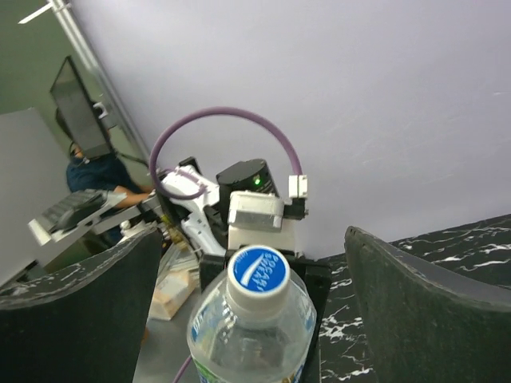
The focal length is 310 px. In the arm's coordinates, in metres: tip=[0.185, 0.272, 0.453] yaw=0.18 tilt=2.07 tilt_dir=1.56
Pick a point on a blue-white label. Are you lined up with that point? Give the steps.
Blue-white label: pixel (259, 267)
Going straight down, the gripper lands at: (259, 247)
Offset right in the image ≈ -0.002 m
Offset up in the image ≈ -0.011 m
Image right, in the arm's axes = (cos(yaw), sin(yaw)) = (cos(0.18), sin(0.18)) = (0.984, 0.179)
Image up, in the arm's axes = (-sin(yaw), cos(yaw)) = (-0.179, 0.984)
Move = offset right × image right + offset up × image up = -0.002 × (0.984, 0.179) + (-0.011) × (-0.179, 0.984) = (0.000, -0.011) m
New position = tip + move = (0.185, 0.272) + (0.000, -0.011) = (0.185, 0.261) m
Distance to move = √(0.000² + (-0.011)²) = 0.011 m
Lined up (within 0.02 m)? 0.011 < 0.02, so yes
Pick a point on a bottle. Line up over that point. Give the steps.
Bottle: pixel (252, 319)
Going straight down, the gripper lands at: (259, 247)
Offset right in the image ≈ -0.012 m
Offset up in the image ≈ -0.020 m
Image right, in the arm's axes = (cos(yaw), sin(yaw)) = (cos(0.18), sin(0.18)) = (0.984, 0.179)
Image up, in the arm's axes = (-sin(yaw), cos(yaw)) = (-0.179, 0.984)
Move = offset right × image right + offset up × image up = -0.012 × (0.984, 0.179) + (-0.020) × (-0.179, 0.984) = (-0.008, -0.022) m
New position = tip + move = (0.185, 0.272) + (-0.008, -0.022) = (0.177, 0.250) m
Distance to move = √((-0.008)² + (-0.022)²) = 0.023 m
Lined up before the move (within 0.02 m)? 0.023 ≥ 0.02, so no
